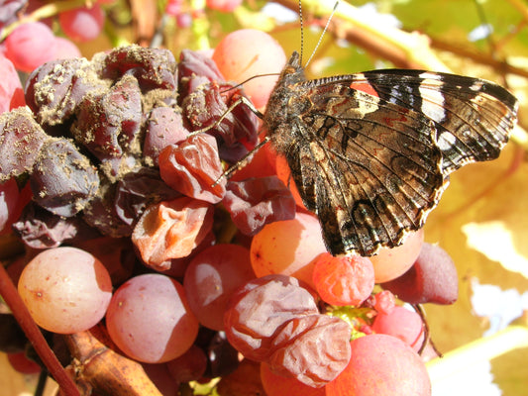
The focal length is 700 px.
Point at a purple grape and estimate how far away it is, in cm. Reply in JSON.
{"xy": [62, 178], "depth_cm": 9.2}
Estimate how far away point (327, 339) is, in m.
0.090
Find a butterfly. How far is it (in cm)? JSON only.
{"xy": [381, 146], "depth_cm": 10.7}
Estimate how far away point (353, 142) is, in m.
0.108
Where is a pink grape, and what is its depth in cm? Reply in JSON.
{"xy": [152, 319], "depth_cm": 9.9}
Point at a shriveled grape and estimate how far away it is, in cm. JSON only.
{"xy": [264, 313], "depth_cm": 9.4}
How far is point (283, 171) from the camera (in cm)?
10.4
